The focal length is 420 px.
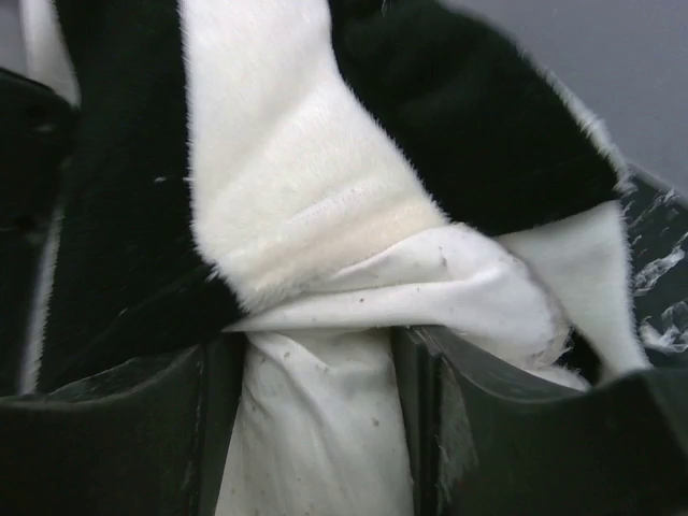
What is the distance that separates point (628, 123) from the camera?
43.1cm

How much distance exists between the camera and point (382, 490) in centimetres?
11.0

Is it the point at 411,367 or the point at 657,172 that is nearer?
the point at 411,367

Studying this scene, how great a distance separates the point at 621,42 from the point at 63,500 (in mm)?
532

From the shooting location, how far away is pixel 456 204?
0.394 ft

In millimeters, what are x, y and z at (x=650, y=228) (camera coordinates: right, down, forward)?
(267, -29, 365)

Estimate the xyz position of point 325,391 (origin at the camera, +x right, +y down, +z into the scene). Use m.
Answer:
(-0.005, 0.034, 0.110)

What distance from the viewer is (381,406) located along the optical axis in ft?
0.38

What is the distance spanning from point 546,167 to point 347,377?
79 millimetres

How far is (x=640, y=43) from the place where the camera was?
39.7 cm

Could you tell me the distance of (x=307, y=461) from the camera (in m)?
0.11

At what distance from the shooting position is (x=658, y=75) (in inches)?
15.54

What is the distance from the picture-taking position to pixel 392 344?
12.7 centimetres

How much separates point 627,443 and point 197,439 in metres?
0.08

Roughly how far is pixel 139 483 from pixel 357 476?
2.44 inches

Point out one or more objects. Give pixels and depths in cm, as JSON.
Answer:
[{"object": "pillow", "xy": [462, 285], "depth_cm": 11.4}]

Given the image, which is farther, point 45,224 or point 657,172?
point 657,172
